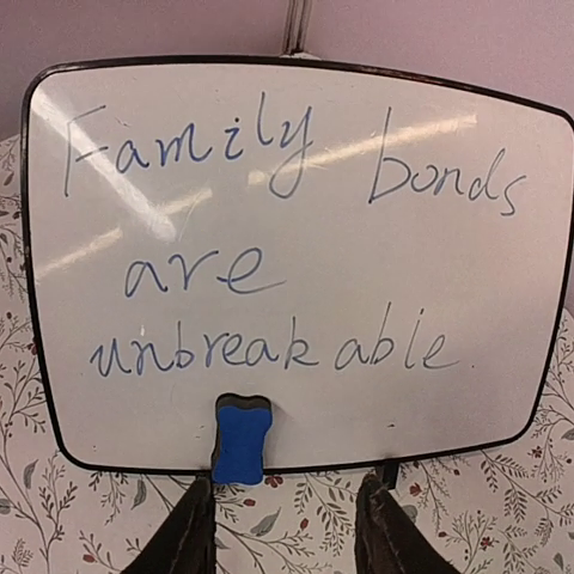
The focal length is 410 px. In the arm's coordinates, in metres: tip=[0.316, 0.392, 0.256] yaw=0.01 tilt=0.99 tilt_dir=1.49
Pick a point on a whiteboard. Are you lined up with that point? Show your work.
Whiteboard: at (331, 239)
Spot straight below the gripper: (247, 503)
Offset right in the picture ≈ 0.047 m
Offset up in the picture ≈ 0.154 m
Picture right, in the arm's axes = (cos(yaw), sin(yaw)) = (cos(0.01), sin(0.01)) = (1.000, 0.010)
Picture up, in the arm's axes = (-sin(yaw), cos(yaw)) = (-0.010, 1.000)
Move = offset right × picture right + offset up × picture up = 0.047 × (1.000, 0.010) + 0.154 × (-0.010, 1.000) = (0.045, 0.154) m
Goal = tip + move = (0.316, 0.392) + (0.045, 0.154) = (0.361, 0.546) m
Distance to move = √(0.045² + 0.154²) = 0.160 m
Lined up (within 0.02 m)? 0.160 ≥ 0.02, so no
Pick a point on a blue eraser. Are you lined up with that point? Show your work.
Blue eraser: at (244, 417)
Spot straight below the gripper: (247, 503)
Offset right in the picture ≈ -0.004 m
Offset up in the picture ≈ 0.057 m
Picture right, in the arm's axes = (cos(yaw), sin(yaw)) = (cos(0.01), sin(0.01)) = (1.000, 0.010)
Picture up, in the arm's axes = (-sin(yaw), cos(yaw)) = (-0.010, 1.000)
Move = offset right × picture right + offset up × picture up = -0.004 × (1.000, 0.010) + 0.057 × (-0.010, 1.000) = (-0.005, 0.057) m
Goal = tip + move = (0.316, 0.392) + (-0.005, 0.057) = (0.311, 0.449) m
Distance to move = √((-0.005)² + 0.057²) = 0.057 m
Lined up (within 0.02 m)? 0.057 ≥ 0.02, so no
